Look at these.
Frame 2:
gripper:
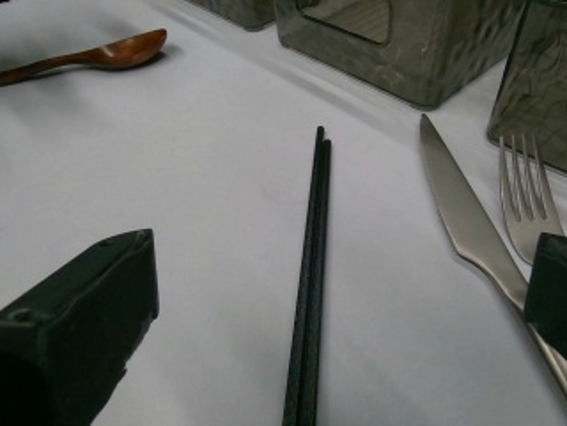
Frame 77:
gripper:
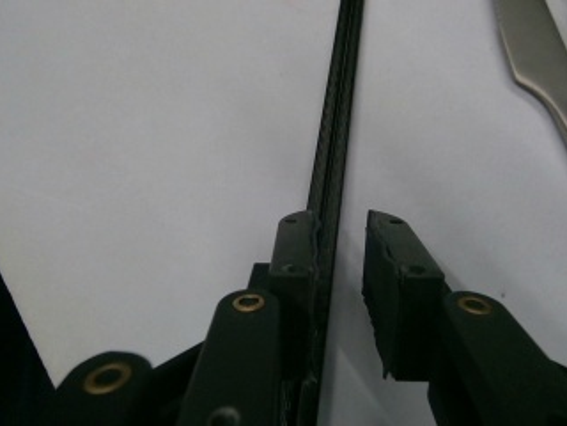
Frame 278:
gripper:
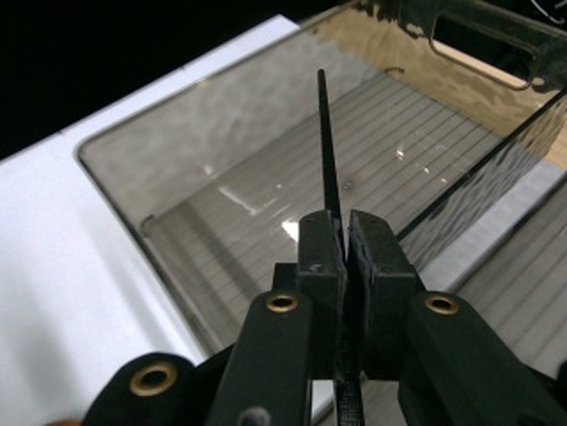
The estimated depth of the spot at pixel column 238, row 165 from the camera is 292 millimeters.
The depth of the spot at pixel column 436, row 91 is 309 millimeters.
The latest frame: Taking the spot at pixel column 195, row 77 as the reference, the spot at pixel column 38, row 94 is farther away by 56 millimeters.
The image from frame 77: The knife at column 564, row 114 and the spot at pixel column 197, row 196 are 128 millimeters apart.
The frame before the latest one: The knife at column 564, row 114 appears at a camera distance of 125 millimeters.
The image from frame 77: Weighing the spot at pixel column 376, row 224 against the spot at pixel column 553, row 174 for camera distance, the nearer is the spot at pixel column 376, row 224.
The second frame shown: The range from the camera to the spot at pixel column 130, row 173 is 143 millimeters.
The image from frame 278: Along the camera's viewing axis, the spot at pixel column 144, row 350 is 222 millimeters out.
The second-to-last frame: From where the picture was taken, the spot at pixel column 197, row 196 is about 136 millimeters away.
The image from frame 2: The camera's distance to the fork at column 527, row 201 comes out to 178 millimeters.
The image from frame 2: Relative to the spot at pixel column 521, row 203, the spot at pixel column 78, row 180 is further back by 57 millimeters.
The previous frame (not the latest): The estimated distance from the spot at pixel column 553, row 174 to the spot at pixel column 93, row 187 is 159 millimeters.
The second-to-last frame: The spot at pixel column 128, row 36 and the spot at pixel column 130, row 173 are 70 millimeters apart.
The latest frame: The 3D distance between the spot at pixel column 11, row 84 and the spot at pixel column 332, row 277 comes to 473 millimeters.
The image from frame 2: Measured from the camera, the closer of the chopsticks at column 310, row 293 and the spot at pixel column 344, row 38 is the chopsticks at column 310, row 293.
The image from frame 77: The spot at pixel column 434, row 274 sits 70 millimeters from the camera.
